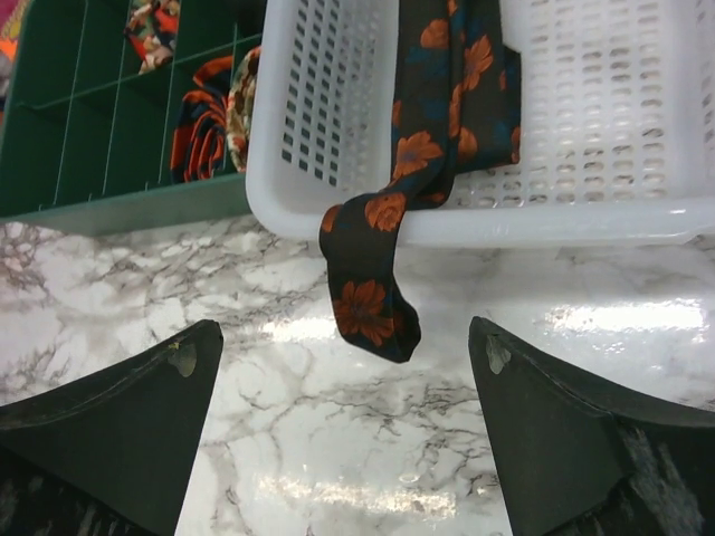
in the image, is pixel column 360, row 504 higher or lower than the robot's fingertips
In the image, pixel column 360, row 504 appears lower than the robot's fingertips.
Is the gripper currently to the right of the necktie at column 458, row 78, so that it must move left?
Nope
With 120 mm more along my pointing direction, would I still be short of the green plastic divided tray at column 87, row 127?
Yep
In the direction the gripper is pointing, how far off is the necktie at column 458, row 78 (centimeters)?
Close to 19.1 cm.
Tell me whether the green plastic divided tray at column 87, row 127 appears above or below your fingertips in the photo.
The green plastic divided tray at column 87, row 127 appears above the fingertips in the photo.
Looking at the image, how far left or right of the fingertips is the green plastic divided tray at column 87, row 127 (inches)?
Estimate: 9.3 in left.
